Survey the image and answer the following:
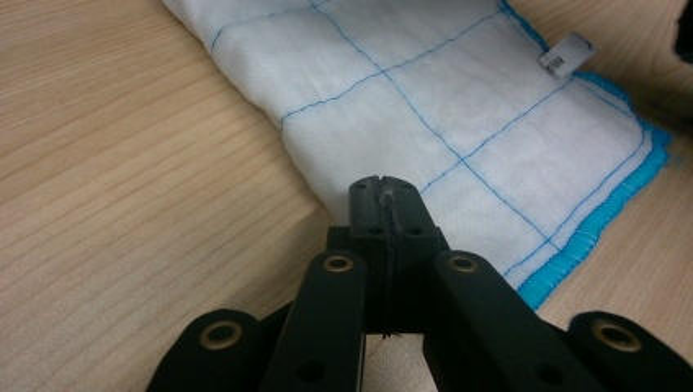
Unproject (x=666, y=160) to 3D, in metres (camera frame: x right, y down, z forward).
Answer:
(0.139, -0.015, 0.153)

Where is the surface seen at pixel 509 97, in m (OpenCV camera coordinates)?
(0.072, -0.044, 0.157)

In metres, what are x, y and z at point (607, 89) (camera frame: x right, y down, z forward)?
(0.126, -0.052, 0.170)

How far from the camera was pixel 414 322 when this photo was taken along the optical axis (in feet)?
0.255

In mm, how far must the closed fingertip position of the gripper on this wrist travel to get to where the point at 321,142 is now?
34

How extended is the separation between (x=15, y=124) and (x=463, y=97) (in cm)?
16.4

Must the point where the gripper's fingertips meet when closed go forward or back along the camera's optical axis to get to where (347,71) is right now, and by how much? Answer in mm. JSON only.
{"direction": "forward", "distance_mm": 31}

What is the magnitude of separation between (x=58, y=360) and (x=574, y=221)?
0.164 m

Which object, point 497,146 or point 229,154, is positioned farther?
point 497,146

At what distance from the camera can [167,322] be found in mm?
95

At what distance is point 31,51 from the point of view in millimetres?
129

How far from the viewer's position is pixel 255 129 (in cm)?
12.8

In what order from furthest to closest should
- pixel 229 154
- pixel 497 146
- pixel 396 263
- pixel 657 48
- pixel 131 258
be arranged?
pixel 657 48 → pixel 497 146 → pixel 229 154 → pixel 131 258 → pixel 396 263

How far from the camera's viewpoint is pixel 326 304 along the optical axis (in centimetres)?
6.0

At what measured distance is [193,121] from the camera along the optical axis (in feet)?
0.413

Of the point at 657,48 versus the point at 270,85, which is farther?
the point at 657,48

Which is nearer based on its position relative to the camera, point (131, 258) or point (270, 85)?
point (131, 258)

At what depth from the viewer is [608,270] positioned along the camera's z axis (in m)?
0.124

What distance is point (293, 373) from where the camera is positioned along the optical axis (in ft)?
0.155

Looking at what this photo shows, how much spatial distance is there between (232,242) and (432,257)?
6.1 cm

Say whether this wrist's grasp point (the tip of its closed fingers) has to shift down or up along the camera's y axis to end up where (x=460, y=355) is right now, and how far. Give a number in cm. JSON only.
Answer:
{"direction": "down", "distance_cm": 1.9}

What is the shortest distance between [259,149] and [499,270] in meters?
0.091

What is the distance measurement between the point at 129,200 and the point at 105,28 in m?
0.080

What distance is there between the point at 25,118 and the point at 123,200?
47 mm

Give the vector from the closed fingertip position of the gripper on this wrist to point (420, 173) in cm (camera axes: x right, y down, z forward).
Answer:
(1.8, -1.6, 1.7)

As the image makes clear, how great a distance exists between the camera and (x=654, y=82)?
181mm

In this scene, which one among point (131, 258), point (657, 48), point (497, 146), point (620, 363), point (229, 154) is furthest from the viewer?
point (657, 48)
